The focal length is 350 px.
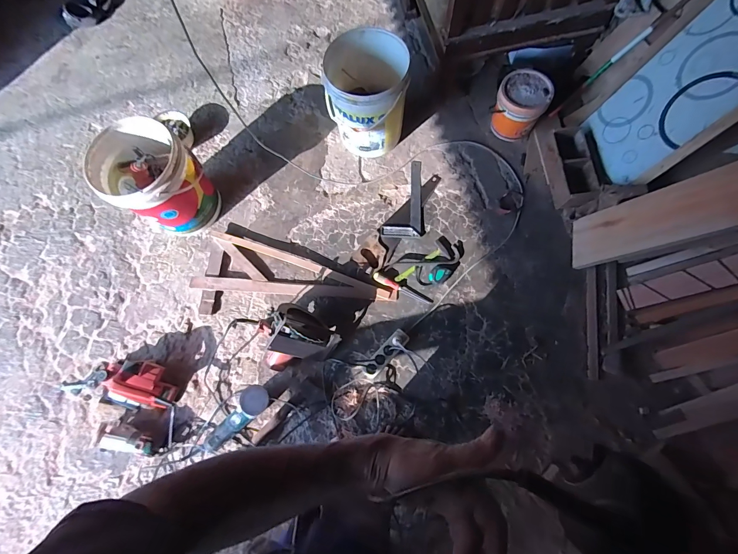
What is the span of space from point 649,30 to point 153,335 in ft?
6.982

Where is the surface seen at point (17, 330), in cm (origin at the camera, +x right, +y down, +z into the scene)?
(-135.3, 20.5, 135.1)

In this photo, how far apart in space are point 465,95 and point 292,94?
0.801 m

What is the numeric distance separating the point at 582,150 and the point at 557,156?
0.430 ft

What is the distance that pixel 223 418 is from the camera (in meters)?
1.238

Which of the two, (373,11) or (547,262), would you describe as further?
(373,11)

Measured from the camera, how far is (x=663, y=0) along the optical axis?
1.275 metres

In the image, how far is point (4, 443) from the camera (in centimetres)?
122.9

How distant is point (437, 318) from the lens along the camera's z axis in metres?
1.302

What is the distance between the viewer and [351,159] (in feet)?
4.982

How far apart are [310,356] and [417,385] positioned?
15.41 inches

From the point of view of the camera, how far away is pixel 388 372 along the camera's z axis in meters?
1.254

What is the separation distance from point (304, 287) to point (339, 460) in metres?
1.048

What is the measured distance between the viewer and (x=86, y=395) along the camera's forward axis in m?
1.287

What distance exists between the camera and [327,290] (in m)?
1.354

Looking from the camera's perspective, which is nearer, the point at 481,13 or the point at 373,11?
the point at 481,13

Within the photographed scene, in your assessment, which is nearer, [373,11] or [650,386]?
[650,386]

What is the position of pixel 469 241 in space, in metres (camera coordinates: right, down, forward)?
(0.394, -0.140, 1.380)

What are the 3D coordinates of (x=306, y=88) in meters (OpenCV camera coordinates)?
(-0.295, -0.888, 1.656)

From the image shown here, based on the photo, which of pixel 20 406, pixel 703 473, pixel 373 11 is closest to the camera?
pixel 703 473

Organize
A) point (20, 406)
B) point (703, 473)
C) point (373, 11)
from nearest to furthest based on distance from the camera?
1. point (703, 473)
2. point (20, 406)
3. point (373, 11)

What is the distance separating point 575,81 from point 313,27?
4.123 ft

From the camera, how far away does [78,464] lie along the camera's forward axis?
1204 mm
